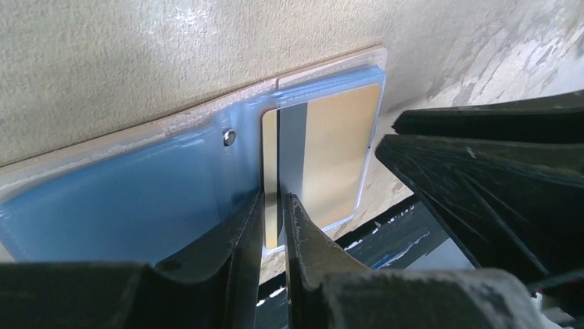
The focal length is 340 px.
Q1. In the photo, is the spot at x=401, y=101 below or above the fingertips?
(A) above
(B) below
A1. (A)

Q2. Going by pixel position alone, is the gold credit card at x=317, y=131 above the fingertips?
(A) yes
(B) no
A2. (A)

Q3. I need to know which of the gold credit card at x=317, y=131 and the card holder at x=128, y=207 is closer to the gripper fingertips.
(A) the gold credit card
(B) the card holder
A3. (A)

